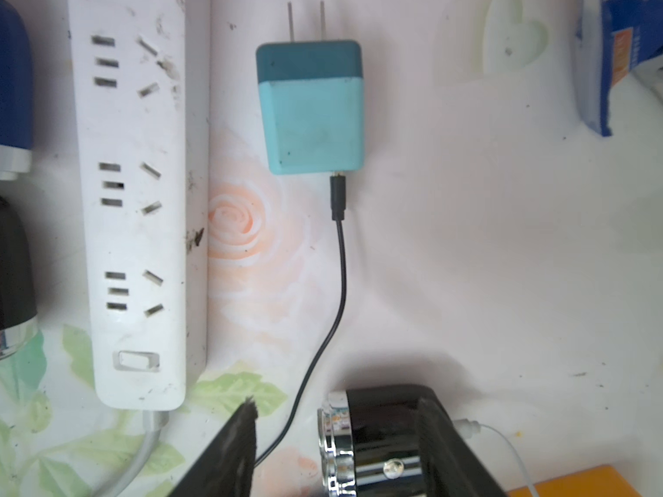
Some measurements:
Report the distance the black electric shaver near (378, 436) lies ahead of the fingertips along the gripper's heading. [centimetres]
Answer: 2.9 centimetres
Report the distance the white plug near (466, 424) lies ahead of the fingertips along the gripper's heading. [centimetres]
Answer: 5.3 centimetres
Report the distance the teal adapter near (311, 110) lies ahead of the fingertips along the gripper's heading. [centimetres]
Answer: 6.7 centimetres
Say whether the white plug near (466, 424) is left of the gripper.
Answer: No
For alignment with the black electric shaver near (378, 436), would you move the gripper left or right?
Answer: Right
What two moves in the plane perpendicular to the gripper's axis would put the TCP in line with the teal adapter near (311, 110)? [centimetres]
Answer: 1.2 centimetres left / 8.1 centimetres up
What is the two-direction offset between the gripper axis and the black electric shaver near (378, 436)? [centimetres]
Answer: 2.0 centimetres right / 5.6 centimetres down
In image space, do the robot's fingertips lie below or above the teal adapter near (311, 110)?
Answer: Below
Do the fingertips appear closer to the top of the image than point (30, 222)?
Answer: No
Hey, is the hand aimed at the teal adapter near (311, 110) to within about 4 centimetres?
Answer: No
